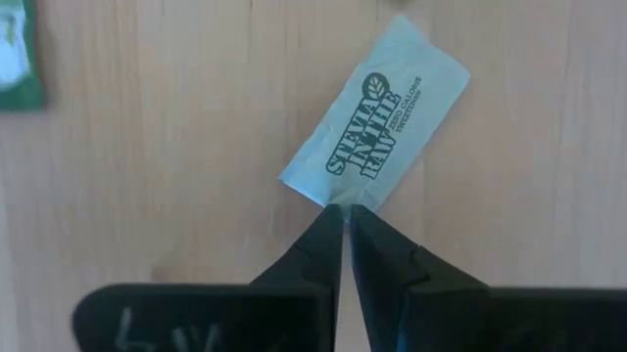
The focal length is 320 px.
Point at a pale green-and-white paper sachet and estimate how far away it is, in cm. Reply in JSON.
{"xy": [354, 159], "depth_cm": 9.7}
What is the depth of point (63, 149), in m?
0.10
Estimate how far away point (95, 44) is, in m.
0.09
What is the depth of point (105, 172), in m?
0.10
